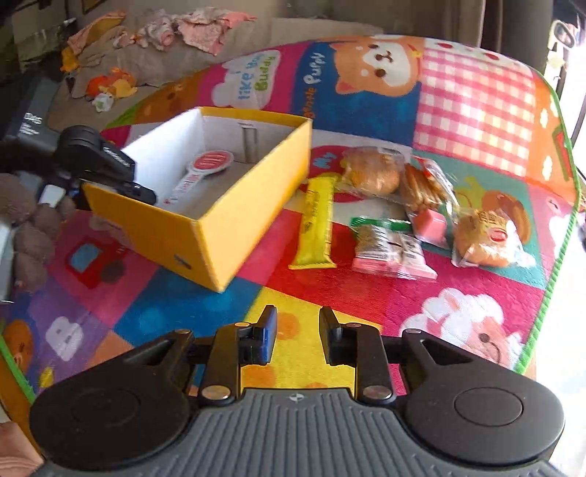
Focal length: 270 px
how far away is the yellow bar at (316, 228) from the pink-and-green packet at (388, 246)
In cm, please.

about 6.5cm

Estimate depth: the play mat at (476, 102). In cm, please.

about 30.1cm

Can you estimate how far the yellow box at (219, 235) is from the play mat at (476, 102) in cm?

about 40.0cm

how far past the spot at pixel (121, 197) is the yellow bar at (316, 228), depth-wise
In cm, please.

about 6.1cm

Who's closer to the camera, the yellow box at (219, 235) or the pink-and-green packet at (388, 246)?

the yellow box

Which one is less deep in the scene, the spot at pixel (466, 195) or the spot at pixel (428, 326)?

the spot at pixel (428, 326)

